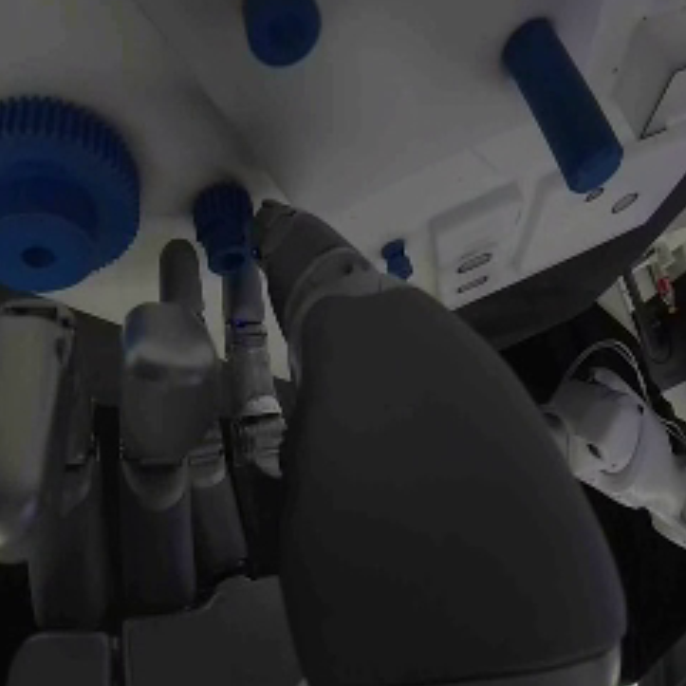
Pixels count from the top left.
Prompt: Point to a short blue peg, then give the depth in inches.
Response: column 280, row 7, 2.1 inches

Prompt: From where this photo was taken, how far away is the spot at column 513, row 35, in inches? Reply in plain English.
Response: In camera coordinates, the spot at column 513, row 35 has a depth of 3.3 inches.

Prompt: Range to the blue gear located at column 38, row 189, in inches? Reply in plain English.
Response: The estimated depth of the blue gear located at column 38, row 189 from the camera is 3.0 inches.

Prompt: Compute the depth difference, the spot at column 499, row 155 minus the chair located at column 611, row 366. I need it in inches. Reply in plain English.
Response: I don't see a chair.

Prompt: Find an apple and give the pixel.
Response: I can't see the apple here.

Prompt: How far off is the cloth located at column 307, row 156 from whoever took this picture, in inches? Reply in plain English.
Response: I can't tell, because I don't see any cloth.

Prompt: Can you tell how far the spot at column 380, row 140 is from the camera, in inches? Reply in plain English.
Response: The depth at the spot at column 380, row 140 is 4.3 inches.

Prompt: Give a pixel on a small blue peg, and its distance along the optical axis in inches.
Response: column 226, row 214, 4.9 inches

